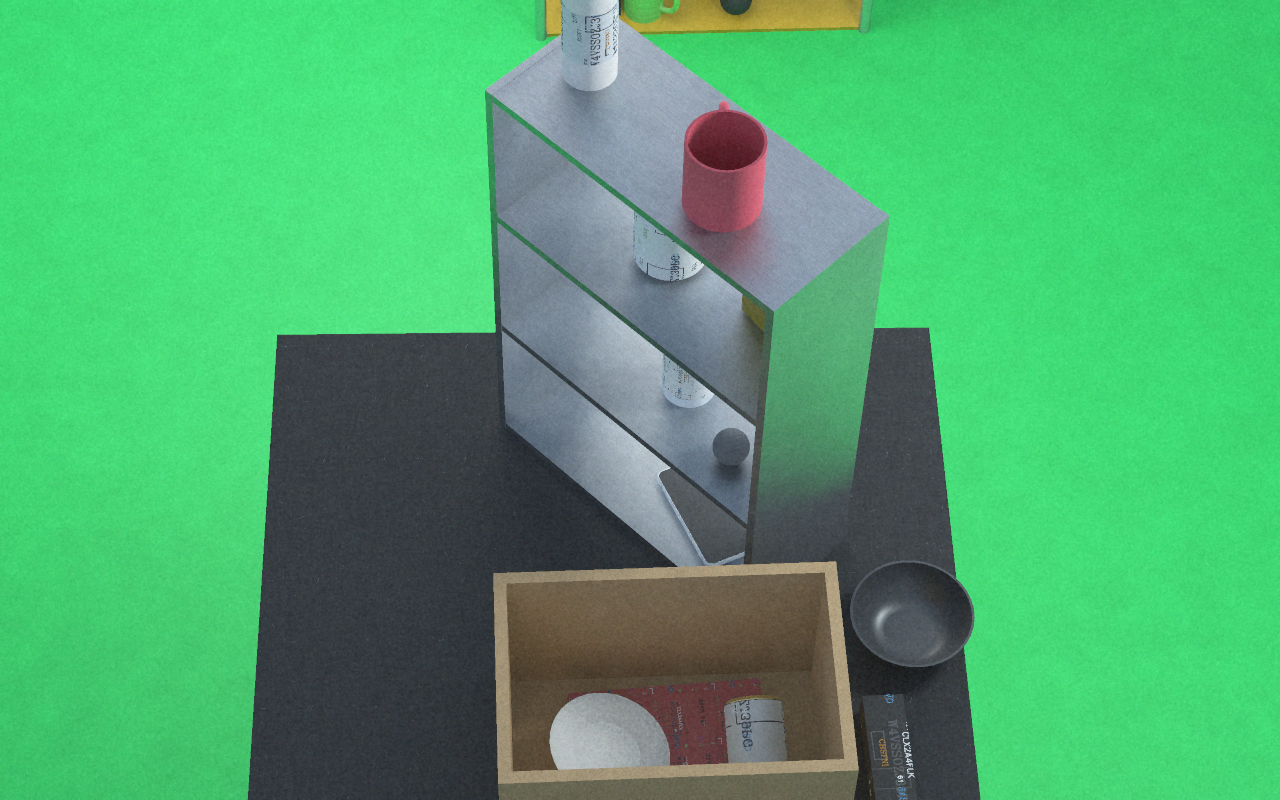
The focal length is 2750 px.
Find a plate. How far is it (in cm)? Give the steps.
Position in the image: (606, 734)
Opposite edges: (550, 732), (661, 728)
Apparent size = √((661 − 550)² + (732 − 728)²) = 111 px
Real size ≈ 13.1 cm
Depth = focal length × real size ÷ apparent size = 2750 × 13.1 ÷ 111 = 324.5 cm
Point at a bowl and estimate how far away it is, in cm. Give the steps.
Position in the image: (912, 614)
Opposite edges: (870, 572), (953, 655)
Apparent size = √((953 − 870)² + (655 − 572)²) = 117 px
Real size ≈ 13.8 cm
Depth = focal length × real size ÷ apparent size = 2750 × 13.8 ÷ 117 = 324.4 cm
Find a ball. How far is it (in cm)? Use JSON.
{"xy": [731, 446], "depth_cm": 309.6}
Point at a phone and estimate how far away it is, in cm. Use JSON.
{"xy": [703, 521], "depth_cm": 331.4}
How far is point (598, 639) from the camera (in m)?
3.131
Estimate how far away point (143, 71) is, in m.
4.738
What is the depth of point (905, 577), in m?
3.264
